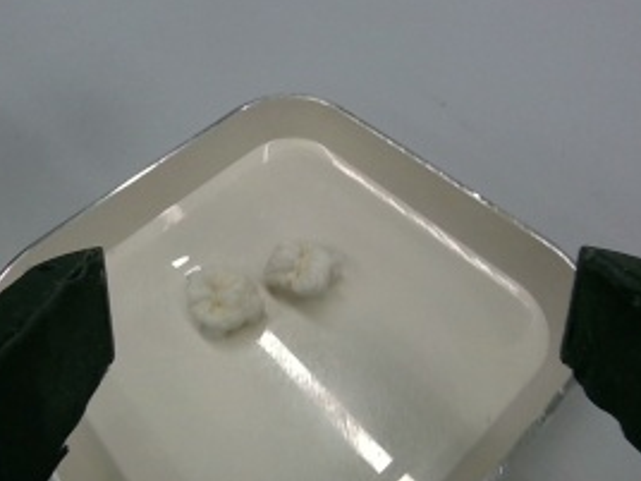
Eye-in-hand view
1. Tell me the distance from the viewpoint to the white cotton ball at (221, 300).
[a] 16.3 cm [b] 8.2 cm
a
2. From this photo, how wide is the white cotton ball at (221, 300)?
2.1 cm
